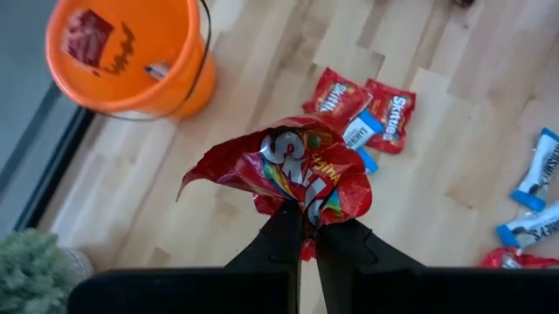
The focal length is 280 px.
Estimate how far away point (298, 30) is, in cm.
39.8
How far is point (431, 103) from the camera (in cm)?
35.7
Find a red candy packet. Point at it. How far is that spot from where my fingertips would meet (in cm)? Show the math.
Where the fingertips would meet: pixel (308, 209), depth ≈ 11.0 cm
Red candy packet: pixel (297, 170), depth ≈ 10.0 cm
Ahead = object depth − fingertip depth = 10.0 − 11.0 = -1.0 cm
Right of the fingertips ≈ -0.5 cm
Down from the fingertips ≈ -1.5 cm
Straight-line distance = √(ahead² + right² + down²) = √((-1.0)² + (-0.5)² + (-1.5)²) = 1.9 cm
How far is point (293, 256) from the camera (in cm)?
6.3
